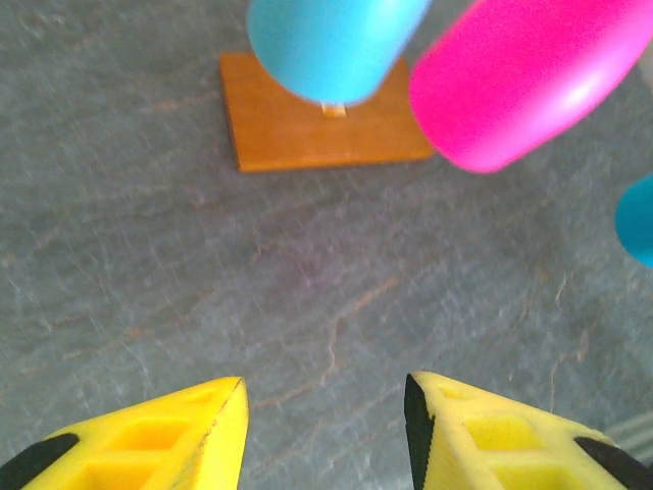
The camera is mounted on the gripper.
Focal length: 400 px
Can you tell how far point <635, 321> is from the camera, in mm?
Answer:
472 mm
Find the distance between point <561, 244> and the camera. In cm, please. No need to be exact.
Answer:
47 cm
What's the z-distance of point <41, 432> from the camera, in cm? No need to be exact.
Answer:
28 cm
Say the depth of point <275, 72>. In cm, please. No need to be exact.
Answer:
20 cm
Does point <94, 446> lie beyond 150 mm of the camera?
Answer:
no
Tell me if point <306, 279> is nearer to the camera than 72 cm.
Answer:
yes
